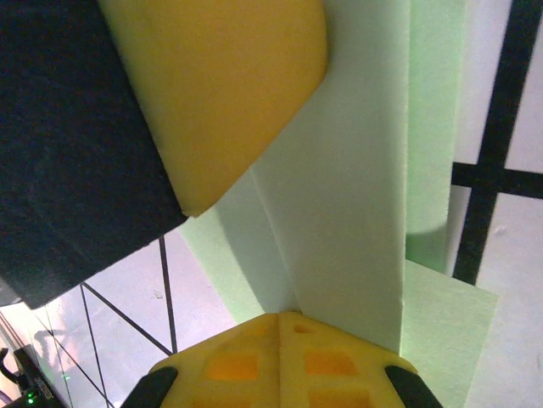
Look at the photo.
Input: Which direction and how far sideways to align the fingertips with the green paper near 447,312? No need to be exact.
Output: Right 3 cm.
